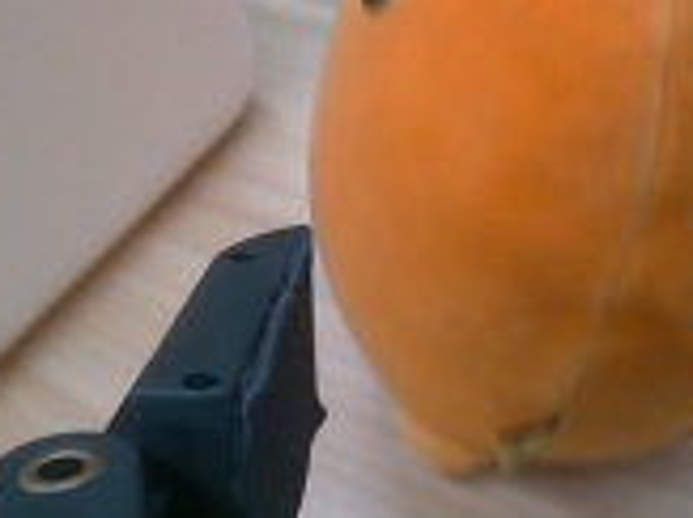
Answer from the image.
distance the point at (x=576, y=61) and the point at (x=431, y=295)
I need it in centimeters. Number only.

4.8

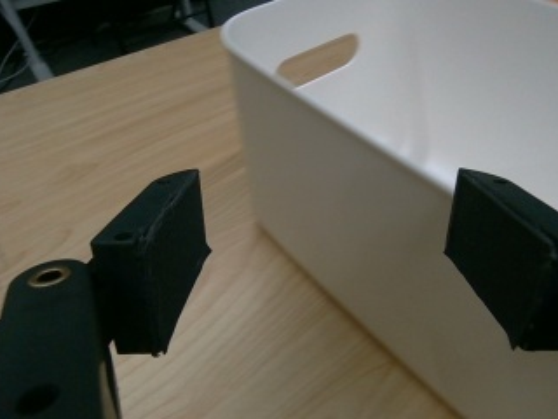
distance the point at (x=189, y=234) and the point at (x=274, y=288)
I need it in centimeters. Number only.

17.9

